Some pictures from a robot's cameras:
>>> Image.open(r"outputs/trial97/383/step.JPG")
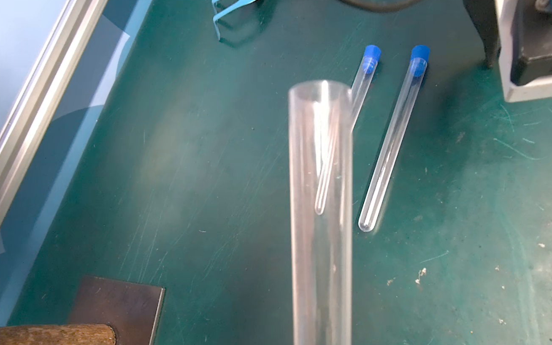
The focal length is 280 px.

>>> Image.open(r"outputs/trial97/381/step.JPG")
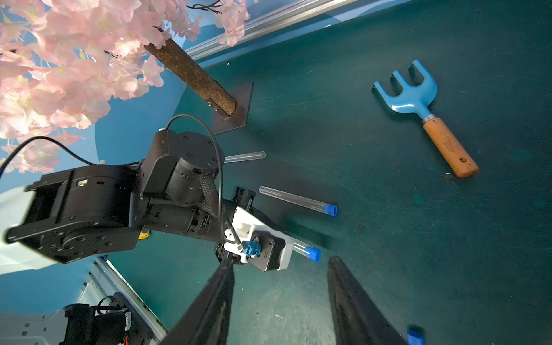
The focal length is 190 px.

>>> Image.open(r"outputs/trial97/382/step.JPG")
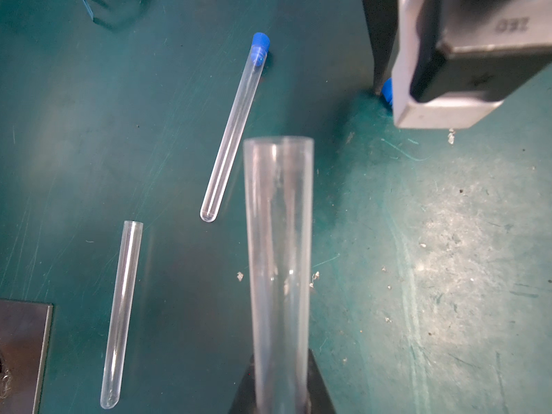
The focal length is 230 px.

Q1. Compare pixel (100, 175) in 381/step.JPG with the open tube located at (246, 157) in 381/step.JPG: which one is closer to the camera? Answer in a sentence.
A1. Pixel (100, 175) in 381/step.JPG is closer.

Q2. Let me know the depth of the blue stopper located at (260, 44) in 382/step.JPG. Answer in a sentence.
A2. The depth is 21.0 centimetres.

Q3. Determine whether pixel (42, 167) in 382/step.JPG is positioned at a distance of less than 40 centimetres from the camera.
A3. yes

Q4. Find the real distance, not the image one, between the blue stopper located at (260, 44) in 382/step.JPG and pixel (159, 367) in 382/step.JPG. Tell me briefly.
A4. Close to 26.8 centimetres.

